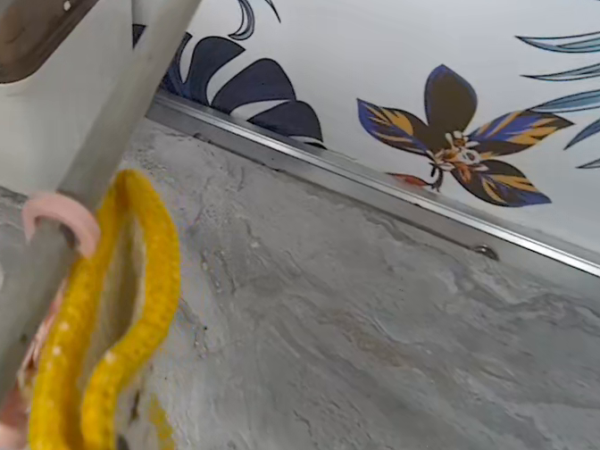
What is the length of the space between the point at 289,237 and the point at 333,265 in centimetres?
3.5

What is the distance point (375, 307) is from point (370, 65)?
0.567 feet

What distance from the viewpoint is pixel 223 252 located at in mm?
463

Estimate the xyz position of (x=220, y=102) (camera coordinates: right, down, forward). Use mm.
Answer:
(-74, -108, 571)

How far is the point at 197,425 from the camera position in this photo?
387 millimetres

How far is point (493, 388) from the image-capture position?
1.440 ft

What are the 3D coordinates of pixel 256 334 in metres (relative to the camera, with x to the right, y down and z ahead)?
(-0.033, 0.067, 0.430)

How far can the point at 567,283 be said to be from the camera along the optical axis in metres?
0.495

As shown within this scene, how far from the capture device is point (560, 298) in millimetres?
487

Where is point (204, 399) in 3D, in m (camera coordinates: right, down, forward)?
(-0.063, 0.102, 0.397)

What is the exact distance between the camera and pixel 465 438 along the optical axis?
0.416m

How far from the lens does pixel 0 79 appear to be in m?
0.347

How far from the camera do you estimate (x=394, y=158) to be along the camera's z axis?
0.540 metres

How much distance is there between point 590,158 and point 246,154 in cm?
23.0

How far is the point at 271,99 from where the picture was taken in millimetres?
553
